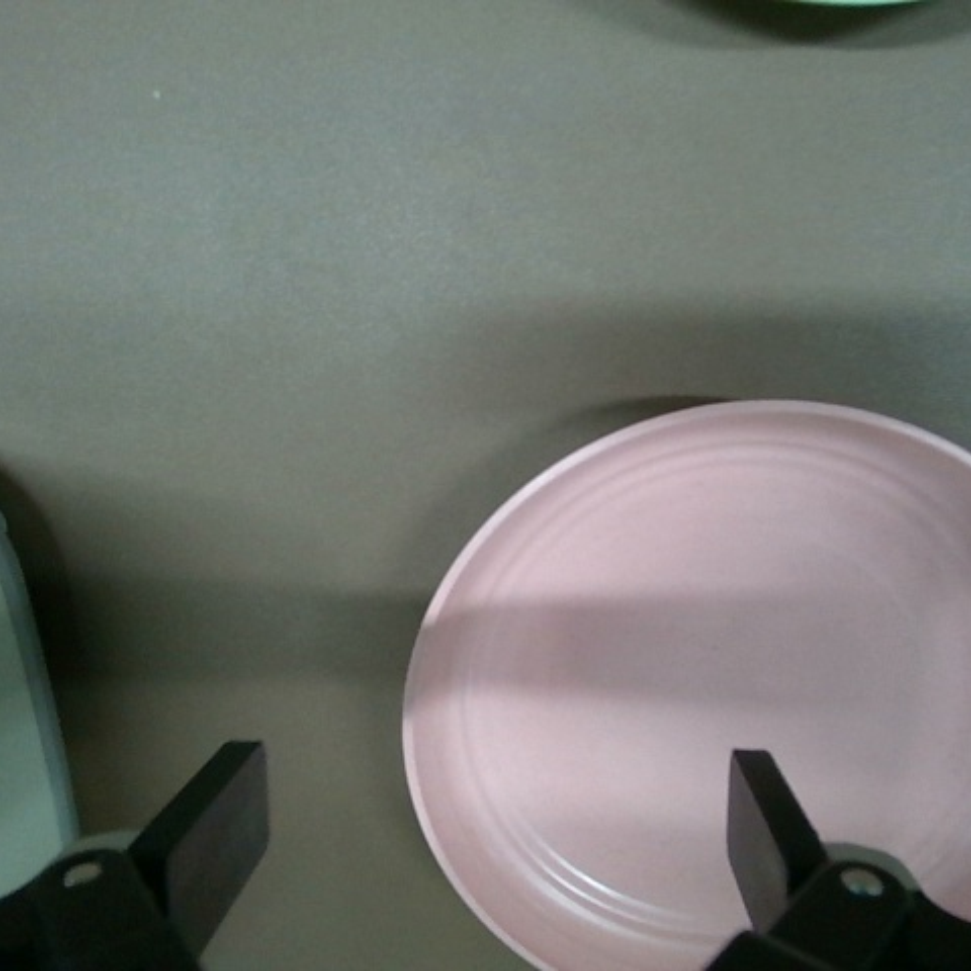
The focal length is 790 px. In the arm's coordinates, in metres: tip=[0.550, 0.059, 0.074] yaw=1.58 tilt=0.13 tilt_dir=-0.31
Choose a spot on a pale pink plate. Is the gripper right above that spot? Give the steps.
Pale pink plate: pixel (814, 585)
Going straight down, the gripper lands at: (524, 649)
Error right in the image ≈ 0.086 m
Error up in the image ≈ 0.018 m
Image right, in the arm's axes = (cos(yaw), sin(yaw)) = (cos(1.58), sin(1.58)) = (-0.009, 1.000)
Image up, in the arm's axes = (-sin(yaw), cos(yaw)) = (-1.000, -0.009)
Move = error right × image right + error up × image up = 0.086 × (-0.009, 1.000) + 0.018 × (-1.000, -0.009) = (-0.019, 0.086) m
Target = tip + move = (0.550, 0.059) + (-0.019, 0.086) = (0.531, 0.145) m
Distance to move = √((-0.019)² + 0.086²) = 0.088 m
Lined up (within 0.02 m)? 0.088 ≥ 0.02, so no
